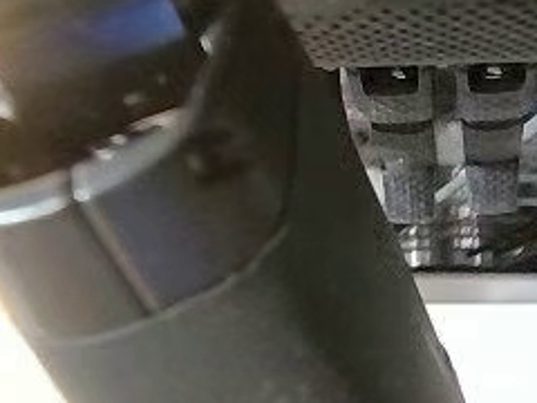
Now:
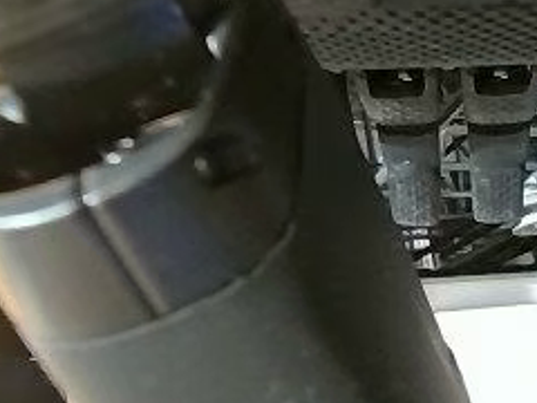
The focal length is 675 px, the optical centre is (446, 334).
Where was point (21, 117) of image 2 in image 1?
on the gripper
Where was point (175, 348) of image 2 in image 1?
on the gripper
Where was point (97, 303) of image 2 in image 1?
on the gripper
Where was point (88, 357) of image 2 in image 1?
on the gripper
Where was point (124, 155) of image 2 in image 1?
on the gripper
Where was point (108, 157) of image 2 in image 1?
on the gripper
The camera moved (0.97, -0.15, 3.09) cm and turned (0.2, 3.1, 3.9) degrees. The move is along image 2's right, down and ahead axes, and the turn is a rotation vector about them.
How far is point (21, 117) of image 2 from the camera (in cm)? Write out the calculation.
Same point in image 1: it moves with the camera, so can't triangulate
Depth by eye ≈ 5.2 cm
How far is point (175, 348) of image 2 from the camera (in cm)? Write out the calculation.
Same point in image 1: it moves with the camera, so can't triangulate
Depth by eye ≈ 5.5 cm
